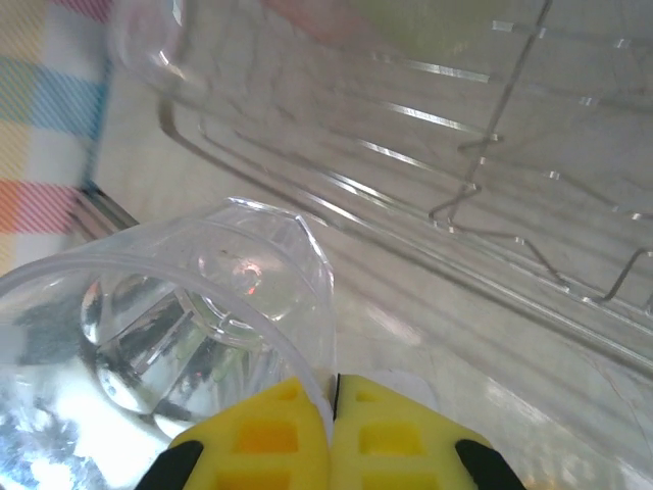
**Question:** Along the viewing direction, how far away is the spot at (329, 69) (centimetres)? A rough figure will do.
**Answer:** 34 centimetres

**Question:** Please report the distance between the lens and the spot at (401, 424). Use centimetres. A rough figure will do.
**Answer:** 7 centimetres

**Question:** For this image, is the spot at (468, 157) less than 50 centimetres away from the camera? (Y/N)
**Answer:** Y

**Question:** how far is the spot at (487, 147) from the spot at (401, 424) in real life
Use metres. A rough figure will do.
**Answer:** 0.23 metres

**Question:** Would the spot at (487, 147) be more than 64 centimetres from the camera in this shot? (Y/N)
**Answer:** N

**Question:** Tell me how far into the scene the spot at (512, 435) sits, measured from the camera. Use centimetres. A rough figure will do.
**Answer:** 25 centimetres

